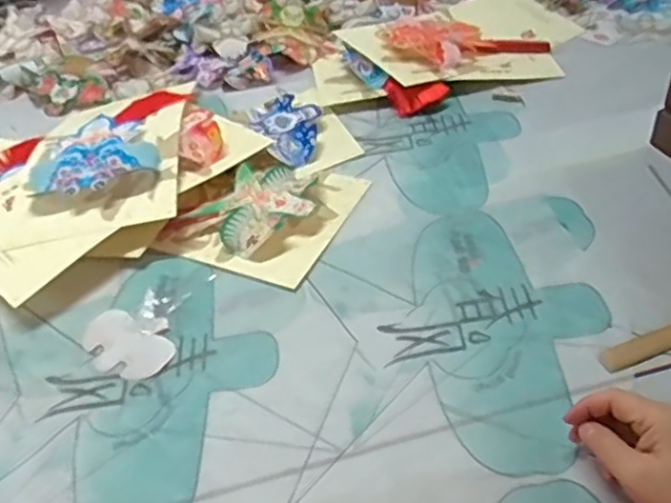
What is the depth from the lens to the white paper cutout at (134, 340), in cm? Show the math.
Edge pixels: (82, 344), (175, 344)
Real size across the line of sight ~ 8.4 cm
Size in pixels = 175 - 82 = 93 px
Focal length ~ 660 px
Distance from the camera = focal length * real size / size in pixels = 660 * 8.4 / 93 = 59.6 cm
